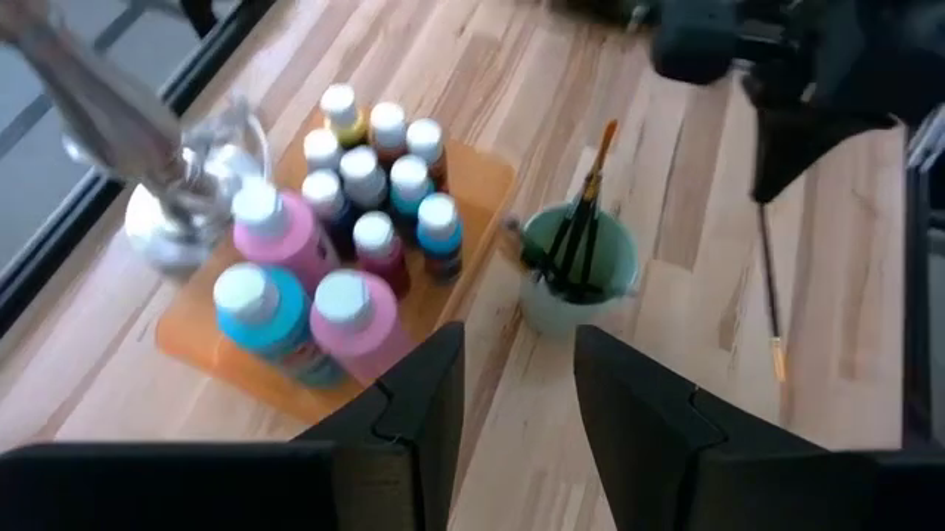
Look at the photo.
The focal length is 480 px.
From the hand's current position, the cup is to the right.
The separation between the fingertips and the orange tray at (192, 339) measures thirty-nine centimetres.
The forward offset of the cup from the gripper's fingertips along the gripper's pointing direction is twenty-three centimetres.
